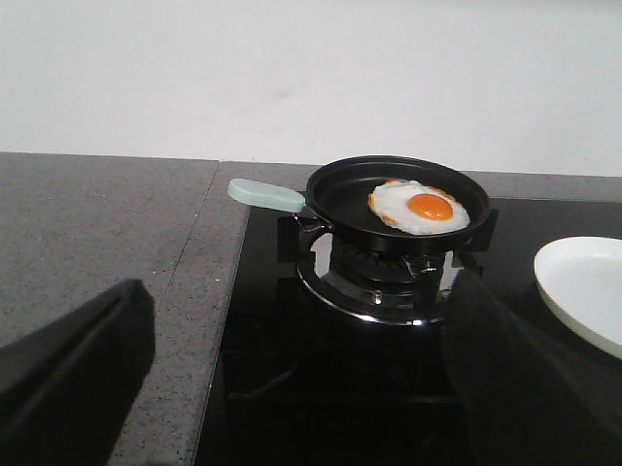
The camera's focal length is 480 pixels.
Prompt: 0.9 metres: is pixel [519, 35] farther than that from the camera?
Response: nope

Prompt: Between pixel [39, 94] and pixel [176, 383], how far is it? Roughly is fine.
Response: around 0.51 metres

Prompt: Which of these two is further from the camera: pixel [176, 383], pixel [134, 25]?
Response: pixel [134, 25]

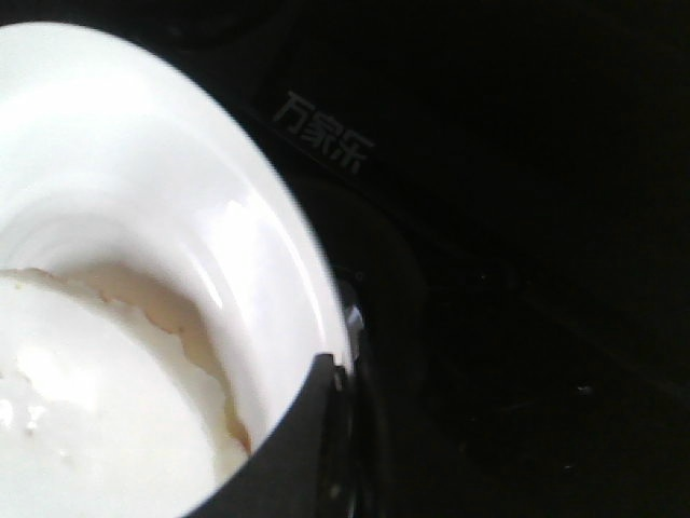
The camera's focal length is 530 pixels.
Prompt: 0.2 metres: is pixel [137, 145] farther than that from the camera?
Response: nope

Prompt: Between pixel [18, 469] and pixel [137, 145], how far is it? Roughly is fine.
Response: around 0.09 metres

Prompt: Which of these two is further from the camera: pixel [157, 296], pixel [636, 181]?
Response: pixel [636, 181]

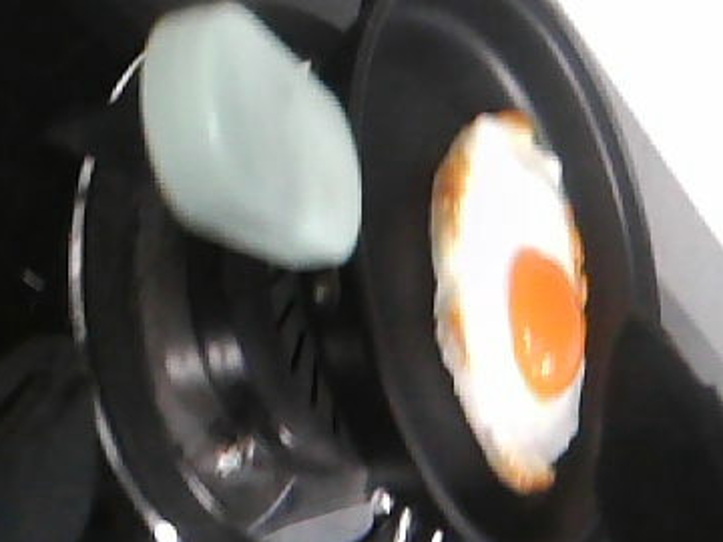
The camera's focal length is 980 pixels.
Prompt: 0.1 metres: is pixel [41, 97] farther than that from the camera?
Response: yep

Prompt: Between pixel [408, 261] and pixel [111, 392], how far is it? Roughly is fine.
Response: around 0.08 metres

Prompt: Which of these two is further from the camera: pixel [320, 398], pixel [569, 11]?
Response: pixel [569, 11]

